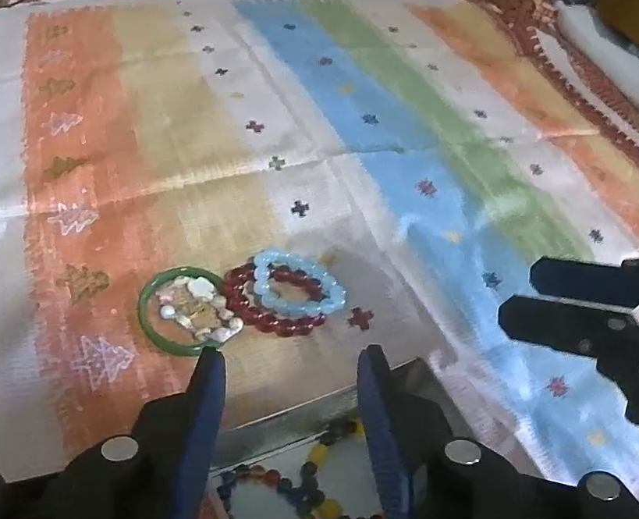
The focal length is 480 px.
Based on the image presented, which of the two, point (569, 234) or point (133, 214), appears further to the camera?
point (569, 234)

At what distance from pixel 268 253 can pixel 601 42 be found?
984 millimetres

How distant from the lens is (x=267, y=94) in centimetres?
51.5

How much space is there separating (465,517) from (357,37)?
714 mm

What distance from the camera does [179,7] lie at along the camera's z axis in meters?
0.622

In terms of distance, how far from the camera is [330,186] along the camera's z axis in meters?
0.440

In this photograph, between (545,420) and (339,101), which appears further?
(339,101)

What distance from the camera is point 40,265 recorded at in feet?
1.048

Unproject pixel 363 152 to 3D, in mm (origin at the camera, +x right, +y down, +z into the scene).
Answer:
(47, -111, 489)

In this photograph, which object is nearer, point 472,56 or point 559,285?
point 559,285

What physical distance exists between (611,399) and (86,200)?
49.4 cm

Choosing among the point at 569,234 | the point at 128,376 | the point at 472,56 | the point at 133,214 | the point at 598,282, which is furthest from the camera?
the point at 472,56

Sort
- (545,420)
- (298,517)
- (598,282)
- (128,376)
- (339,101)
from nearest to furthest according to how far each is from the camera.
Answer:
(598,282) → (298,517) → (128,376) → (545,420) → (339,101)

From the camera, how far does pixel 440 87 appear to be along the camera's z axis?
0.629 m

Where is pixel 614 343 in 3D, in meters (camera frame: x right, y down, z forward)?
(0.097, 0.028, 0.135)

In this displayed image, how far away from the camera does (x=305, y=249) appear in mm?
393

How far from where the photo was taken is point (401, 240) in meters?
0.424

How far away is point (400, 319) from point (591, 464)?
0.204 m

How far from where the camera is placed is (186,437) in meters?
0.085

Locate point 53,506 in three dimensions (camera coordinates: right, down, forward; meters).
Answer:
(-0.044, 0.042, 0.063)

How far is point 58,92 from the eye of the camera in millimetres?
444

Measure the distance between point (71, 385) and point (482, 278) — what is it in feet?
1.137

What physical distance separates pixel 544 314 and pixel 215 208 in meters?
0.296
